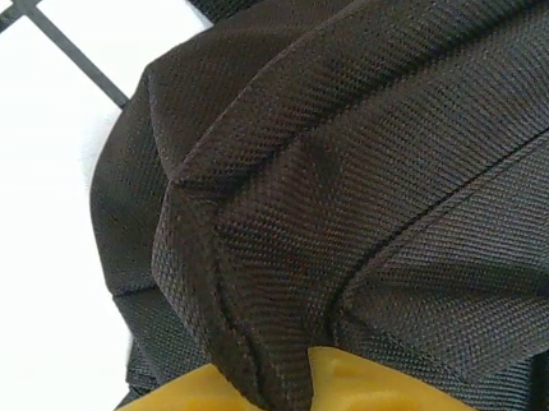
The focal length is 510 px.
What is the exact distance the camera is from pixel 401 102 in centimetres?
10.3

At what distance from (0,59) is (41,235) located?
1.95 inches

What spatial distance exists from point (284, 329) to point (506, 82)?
0.250 ft

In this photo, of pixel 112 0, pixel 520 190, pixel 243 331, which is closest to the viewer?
pixel 243 331

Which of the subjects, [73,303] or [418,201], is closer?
[418,201]

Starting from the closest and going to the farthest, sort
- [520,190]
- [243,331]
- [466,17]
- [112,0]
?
[243,331], [466,17], [520,190], [112,0]

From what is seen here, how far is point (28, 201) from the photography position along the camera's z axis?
14.0cm

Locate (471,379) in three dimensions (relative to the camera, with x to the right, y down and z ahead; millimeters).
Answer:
(47, 42, 121)

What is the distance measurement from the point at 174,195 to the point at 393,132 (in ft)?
0.16

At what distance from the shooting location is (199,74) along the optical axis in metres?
0.11

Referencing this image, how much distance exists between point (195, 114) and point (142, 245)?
0.116 ft

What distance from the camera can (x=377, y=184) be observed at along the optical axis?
10.8 cm

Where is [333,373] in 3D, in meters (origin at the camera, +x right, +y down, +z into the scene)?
(0.009, 0.026, 0.080)

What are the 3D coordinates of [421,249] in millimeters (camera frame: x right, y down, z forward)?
(34, 10, 116)

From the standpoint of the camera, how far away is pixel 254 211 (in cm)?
9.1

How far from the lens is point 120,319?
0.15 m

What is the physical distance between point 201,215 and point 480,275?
7.7 cm

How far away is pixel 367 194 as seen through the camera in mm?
107

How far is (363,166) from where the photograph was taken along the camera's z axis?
0.344 ft

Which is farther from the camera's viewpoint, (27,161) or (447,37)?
(27,161)

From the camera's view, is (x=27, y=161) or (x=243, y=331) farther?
(x=27, y=161)

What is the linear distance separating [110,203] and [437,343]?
87 mm

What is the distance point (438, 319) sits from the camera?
11.7 centimetres
